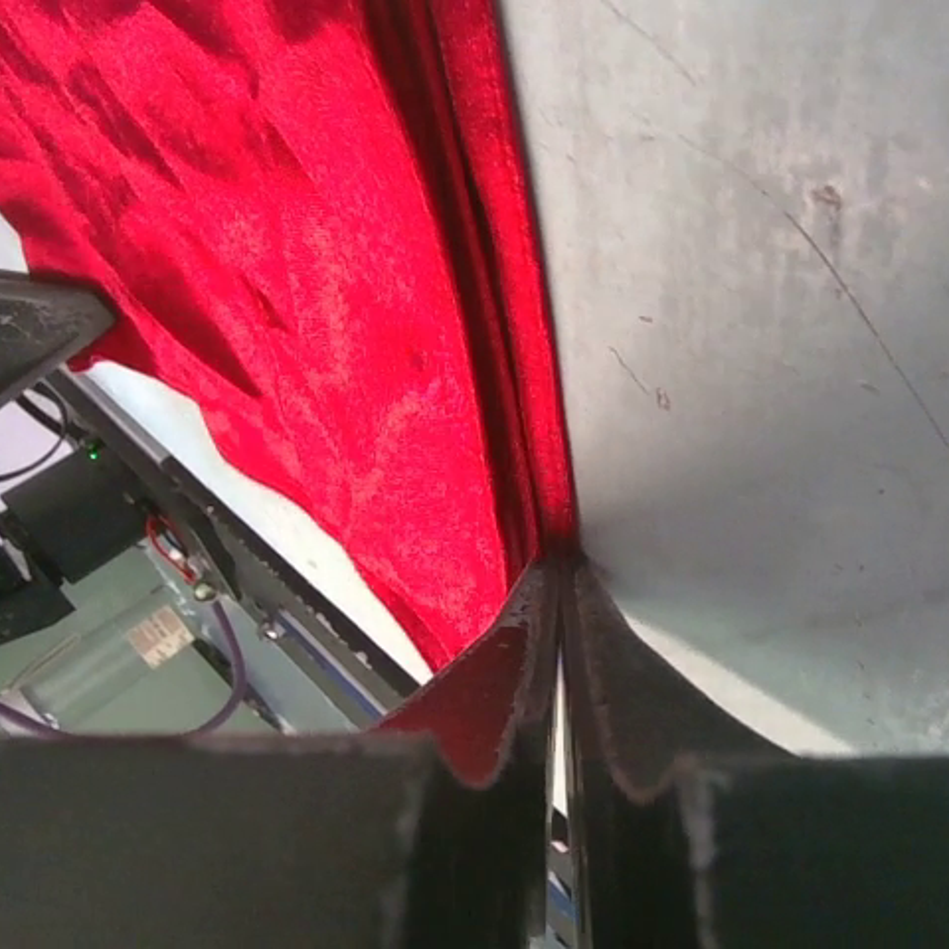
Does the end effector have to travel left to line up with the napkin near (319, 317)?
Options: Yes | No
Yes
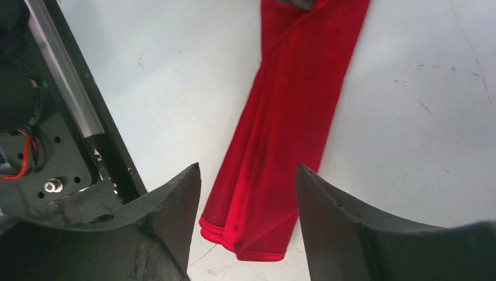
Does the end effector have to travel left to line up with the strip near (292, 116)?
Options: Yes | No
No
